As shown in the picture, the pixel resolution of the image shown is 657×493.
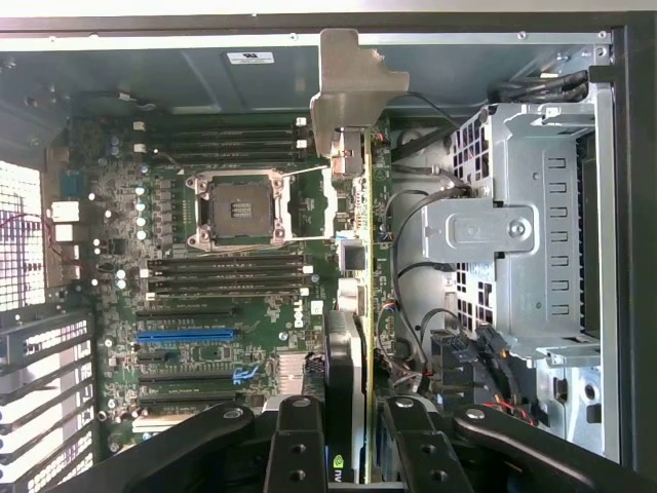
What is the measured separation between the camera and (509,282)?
0.310m

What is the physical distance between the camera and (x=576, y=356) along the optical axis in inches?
10.07

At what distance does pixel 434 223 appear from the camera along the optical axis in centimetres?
30.7

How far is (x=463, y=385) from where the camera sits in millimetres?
315

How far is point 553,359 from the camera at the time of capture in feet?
0.844

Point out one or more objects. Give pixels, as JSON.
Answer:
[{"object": "card", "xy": [349, 350]}]

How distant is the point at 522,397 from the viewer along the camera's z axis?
0.305 meters

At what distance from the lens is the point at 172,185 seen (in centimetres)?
37.6

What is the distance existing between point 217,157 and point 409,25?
21.3cm

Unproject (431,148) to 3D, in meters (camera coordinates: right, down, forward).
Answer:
(0.104, -0.103, 0.405)

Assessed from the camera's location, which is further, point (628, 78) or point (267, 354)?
point (267, 354)

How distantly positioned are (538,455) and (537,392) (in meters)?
0.266

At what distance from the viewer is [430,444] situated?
3.28 inches

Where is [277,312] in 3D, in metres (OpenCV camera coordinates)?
(-0.047, 0.058, 0.382)

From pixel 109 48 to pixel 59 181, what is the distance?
7.07 inches

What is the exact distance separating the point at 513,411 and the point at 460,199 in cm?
16.4

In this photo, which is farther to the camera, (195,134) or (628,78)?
(195,134)

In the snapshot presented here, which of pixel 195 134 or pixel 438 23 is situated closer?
pixel 438 23
